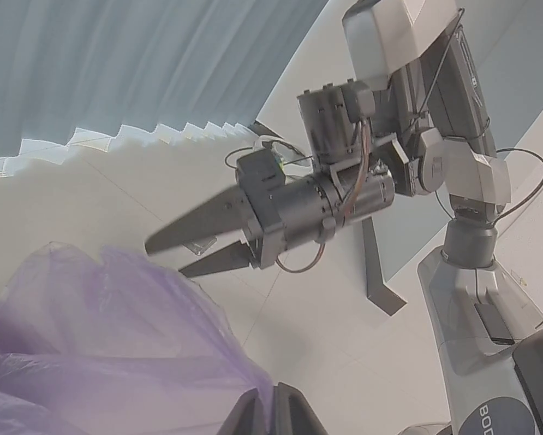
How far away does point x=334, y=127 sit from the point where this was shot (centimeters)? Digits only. 21.9
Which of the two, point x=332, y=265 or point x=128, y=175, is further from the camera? point x=332, y=265
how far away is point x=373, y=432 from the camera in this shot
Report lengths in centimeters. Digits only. 55.1
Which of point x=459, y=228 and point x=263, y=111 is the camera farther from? point x=263, y=111
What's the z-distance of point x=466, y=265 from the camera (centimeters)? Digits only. 37.7
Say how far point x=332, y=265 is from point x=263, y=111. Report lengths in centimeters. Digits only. 136.3
